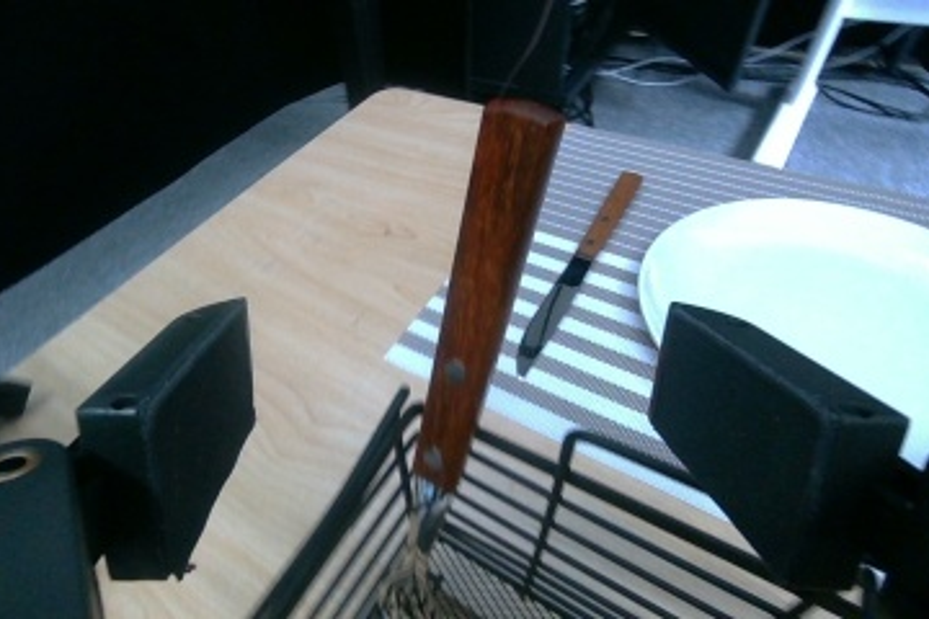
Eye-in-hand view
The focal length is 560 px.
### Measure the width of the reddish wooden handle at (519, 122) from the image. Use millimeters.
15mm

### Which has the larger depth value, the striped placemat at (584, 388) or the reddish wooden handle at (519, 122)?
The striped placemat

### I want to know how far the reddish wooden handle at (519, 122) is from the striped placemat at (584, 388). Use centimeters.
22.3cm

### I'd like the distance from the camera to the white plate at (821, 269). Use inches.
13.5in

